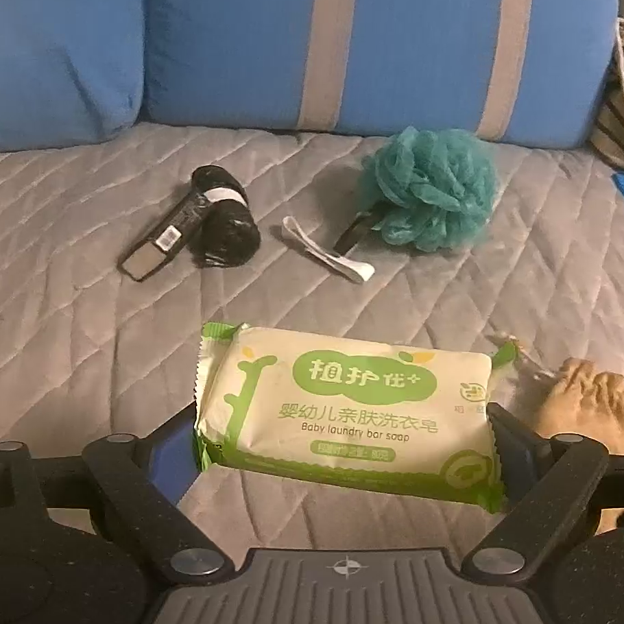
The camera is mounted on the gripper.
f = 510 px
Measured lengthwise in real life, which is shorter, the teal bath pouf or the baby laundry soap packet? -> baby laundry soap packet
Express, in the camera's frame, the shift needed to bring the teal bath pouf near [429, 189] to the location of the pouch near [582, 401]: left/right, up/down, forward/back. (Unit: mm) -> right 102 / down 164 / back 78
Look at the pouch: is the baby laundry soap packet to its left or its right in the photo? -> left
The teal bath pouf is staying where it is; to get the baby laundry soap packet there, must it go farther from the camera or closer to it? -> farther
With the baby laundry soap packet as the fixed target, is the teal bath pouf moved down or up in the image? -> down
